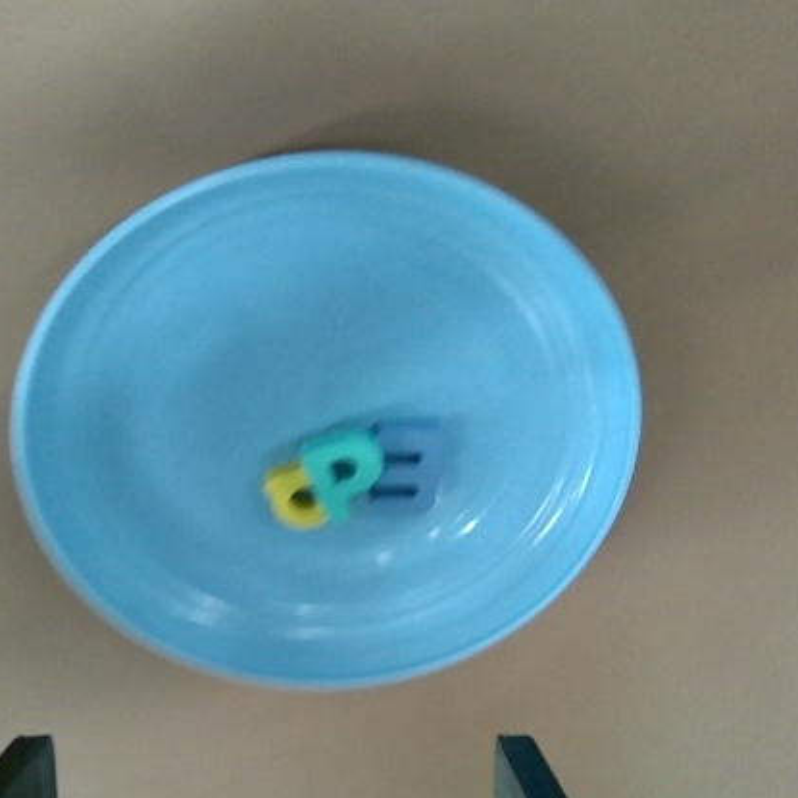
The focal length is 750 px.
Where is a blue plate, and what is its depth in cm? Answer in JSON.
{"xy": [300, 297], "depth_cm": 22.7}
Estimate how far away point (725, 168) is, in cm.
21.7
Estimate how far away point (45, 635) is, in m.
0.30
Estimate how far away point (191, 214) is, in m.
0.20
